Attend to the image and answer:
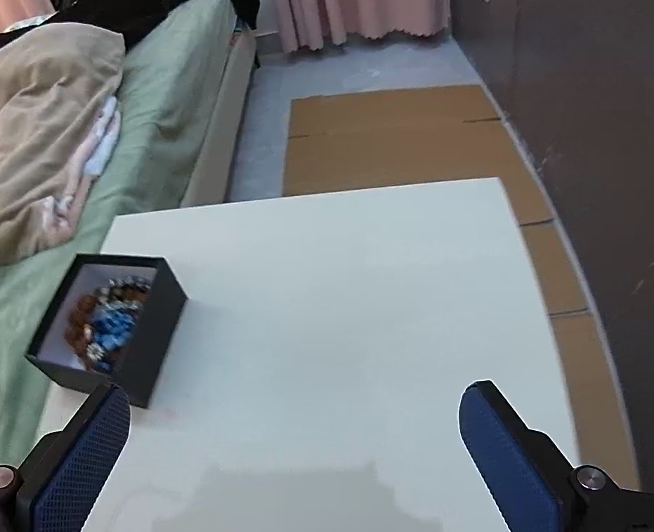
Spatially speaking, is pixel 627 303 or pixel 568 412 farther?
pixel 627 303

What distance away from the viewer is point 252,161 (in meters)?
1.262

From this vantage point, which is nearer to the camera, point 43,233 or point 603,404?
point 43,233

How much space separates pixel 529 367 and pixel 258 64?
173.1 cm

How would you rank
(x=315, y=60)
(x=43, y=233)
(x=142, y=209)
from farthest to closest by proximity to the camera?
(x=315, y=60)
(x=142, y=209)
(x=43, y=233)

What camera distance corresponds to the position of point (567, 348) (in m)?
0.761

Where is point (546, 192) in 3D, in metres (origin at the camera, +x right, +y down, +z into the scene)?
(0.578, -0.190, 1.024)

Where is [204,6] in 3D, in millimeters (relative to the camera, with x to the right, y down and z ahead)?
(-337, -744, 1043)

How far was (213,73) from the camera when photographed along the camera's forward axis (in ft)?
3.238

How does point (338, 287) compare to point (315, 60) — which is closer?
point (338, 287)

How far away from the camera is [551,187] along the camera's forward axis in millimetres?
989

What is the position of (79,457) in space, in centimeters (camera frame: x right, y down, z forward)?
(-5.2, 4.2, 7.5)

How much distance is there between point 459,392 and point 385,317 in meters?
0.089

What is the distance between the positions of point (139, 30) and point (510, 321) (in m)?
1.115

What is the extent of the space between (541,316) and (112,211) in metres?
0.510

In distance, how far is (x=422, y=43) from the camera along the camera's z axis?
1.656m

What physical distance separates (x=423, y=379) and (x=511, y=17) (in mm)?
1144

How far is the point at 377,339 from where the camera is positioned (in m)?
0.343

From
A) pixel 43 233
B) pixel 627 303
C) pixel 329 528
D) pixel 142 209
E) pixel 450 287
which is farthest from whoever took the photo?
pixel 627 303

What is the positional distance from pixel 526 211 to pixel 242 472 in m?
0.949

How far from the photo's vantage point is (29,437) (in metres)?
0.316

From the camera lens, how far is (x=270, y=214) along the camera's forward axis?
1.477 ft

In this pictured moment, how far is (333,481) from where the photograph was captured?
0.901 feet
